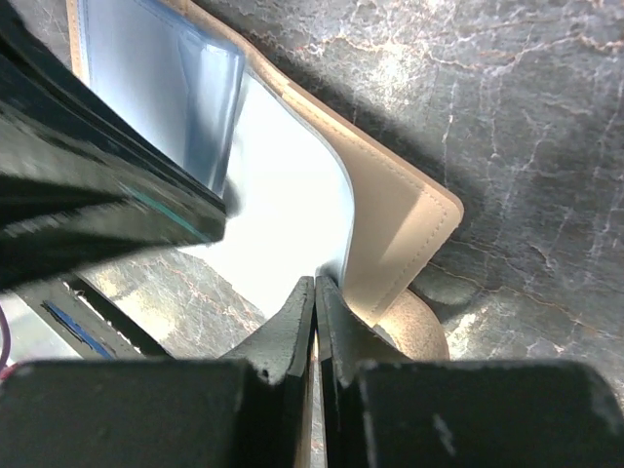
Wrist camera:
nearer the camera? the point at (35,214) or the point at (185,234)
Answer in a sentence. The point at (35,214) is closer to the camera.
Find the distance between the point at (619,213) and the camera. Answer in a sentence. The camera is 0.089 metres from the point at (619,213).
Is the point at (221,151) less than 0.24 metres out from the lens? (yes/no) yes
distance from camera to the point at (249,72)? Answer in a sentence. The camera is 0.125 metres from the point at (249,72).
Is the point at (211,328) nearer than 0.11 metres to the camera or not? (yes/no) no
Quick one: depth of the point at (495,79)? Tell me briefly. Roughly 0.091 metres.
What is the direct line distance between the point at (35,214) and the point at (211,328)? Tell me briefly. About 0.129 metres, straight-line.
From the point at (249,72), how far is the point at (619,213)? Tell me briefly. About 0.102 metres apart.
